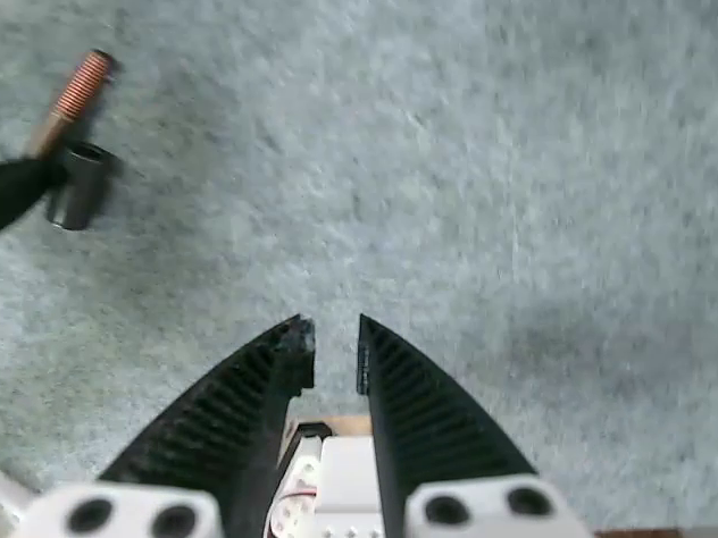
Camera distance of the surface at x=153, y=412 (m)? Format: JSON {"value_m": 0.268}
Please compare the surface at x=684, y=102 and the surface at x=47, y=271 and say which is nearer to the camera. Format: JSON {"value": "surface at x=684, y=102"}
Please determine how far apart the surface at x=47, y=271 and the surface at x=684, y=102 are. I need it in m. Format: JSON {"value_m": 0.282}
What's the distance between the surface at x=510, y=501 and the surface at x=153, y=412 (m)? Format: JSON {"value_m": 0.233}
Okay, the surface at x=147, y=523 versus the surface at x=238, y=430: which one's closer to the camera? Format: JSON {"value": "surface at x=147, y=523"}
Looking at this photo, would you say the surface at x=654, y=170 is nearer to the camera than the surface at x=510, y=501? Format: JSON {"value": false}
